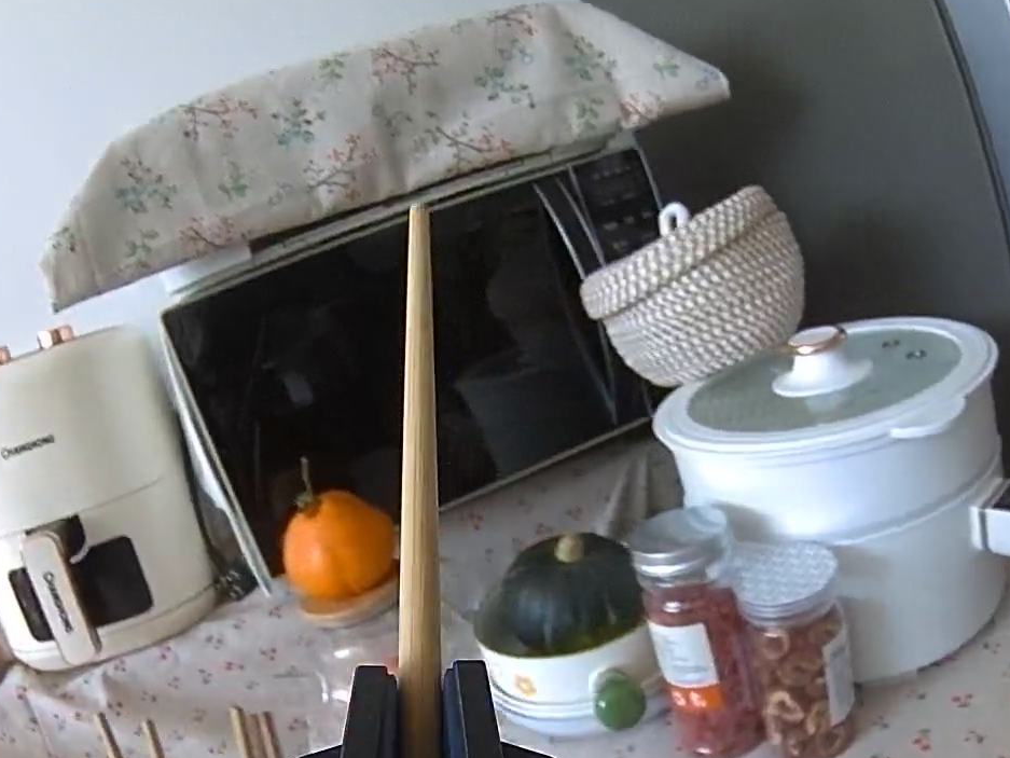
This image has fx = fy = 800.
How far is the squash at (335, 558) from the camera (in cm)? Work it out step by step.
Physical span ≈ 7.6 cm
Endpoints: (324, 600), (352, 494)
Span in the image = sqrt((352 - 324)^2 + (600 - 494)^2) = 110 px
Depth = focal length * physical span / span in the image = 800 * 7.6 / 110 = 55.3 cm
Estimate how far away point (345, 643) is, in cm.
55.6
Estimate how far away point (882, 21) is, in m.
0.52
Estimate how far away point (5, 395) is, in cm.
63.8
